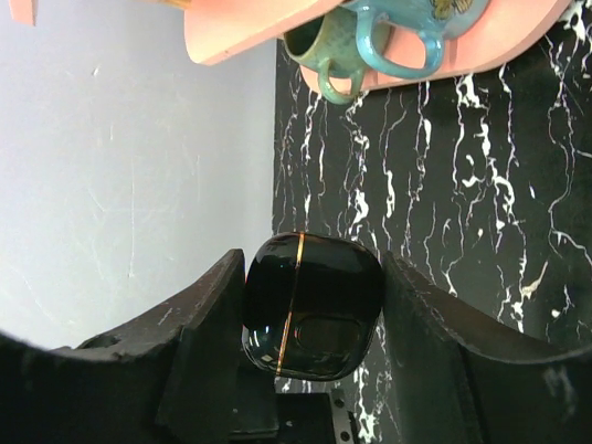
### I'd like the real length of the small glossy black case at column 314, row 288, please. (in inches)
approximately 1.9 inches

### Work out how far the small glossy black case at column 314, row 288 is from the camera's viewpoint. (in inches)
approximately 5.2 inches

